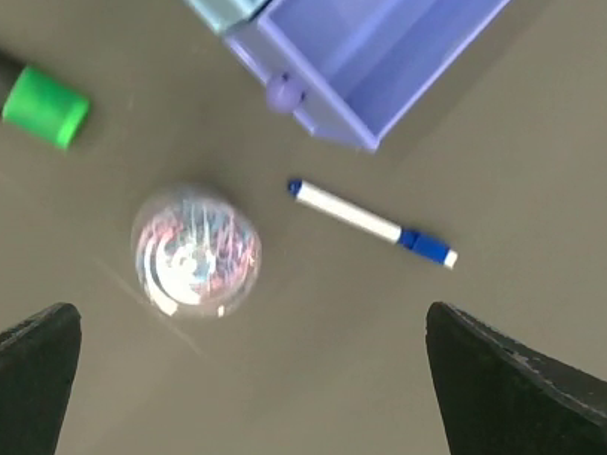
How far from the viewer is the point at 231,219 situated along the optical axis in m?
0.27

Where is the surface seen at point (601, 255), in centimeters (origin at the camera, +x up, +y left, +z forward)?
(-1.8, -19.9, 40.0)

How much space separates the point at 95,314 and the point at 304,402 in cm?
13.6

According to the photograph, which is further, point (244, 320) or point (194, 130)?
point (244, 320)

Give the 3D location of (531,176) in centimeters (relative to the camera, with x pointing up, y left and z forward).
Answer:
(3.2, -14.1, 37.1)

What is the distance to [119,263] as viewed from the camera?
30.5cm

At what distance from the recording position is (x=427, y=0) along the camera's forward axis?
12.68 inches

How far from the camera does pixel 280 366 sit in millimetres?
346

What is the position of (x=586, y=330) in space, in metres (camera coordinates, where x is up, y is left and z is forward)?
(-0.071, -0.194, 0.410)

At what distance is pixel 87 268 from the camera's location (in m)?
0.30

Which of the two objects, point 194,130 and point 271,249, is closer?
point 194,130

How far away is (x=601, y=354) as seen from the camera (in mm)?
419

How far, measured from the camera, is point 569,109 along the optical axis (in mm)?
369

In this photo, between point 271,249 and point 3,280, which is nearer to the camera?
point 3,280

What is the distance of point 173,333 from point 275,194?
3.82 inches

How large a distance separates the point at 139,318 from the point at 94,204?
67 mm

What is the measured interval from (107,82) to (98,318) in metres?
0.12

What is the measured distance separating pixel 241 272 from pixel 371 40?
145mm

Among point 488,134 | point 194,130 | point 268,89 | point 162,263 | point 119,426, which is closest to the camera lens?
point 162,263

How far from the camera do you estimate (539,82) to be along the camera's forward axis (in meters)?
0.36

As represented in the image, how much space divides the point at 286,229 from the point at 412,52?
0.11 m

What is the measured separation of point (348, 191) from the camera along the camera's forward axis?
0.34 m

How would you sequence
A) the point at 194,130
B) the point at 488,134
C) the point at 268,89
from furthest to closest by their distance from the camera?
the point at 488,134 → the point at 194,130 → the point at 268,89
